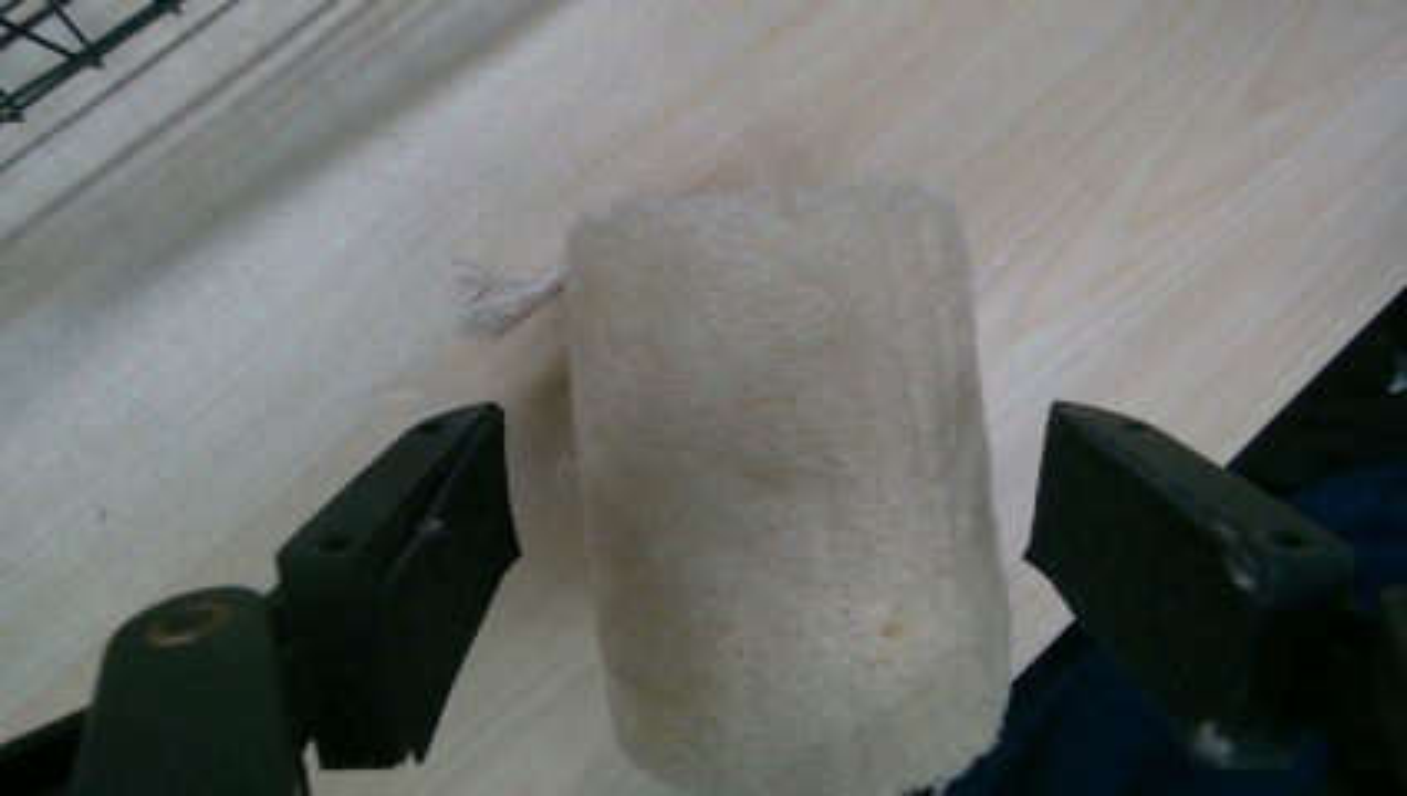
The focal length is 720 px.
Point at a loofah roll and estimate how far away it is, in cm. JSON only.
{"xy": [788, 499], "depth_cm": 8.4}
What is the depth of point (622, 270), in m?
0.084
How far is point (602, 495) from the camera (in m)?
0.094
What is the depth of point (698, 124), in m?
0.132
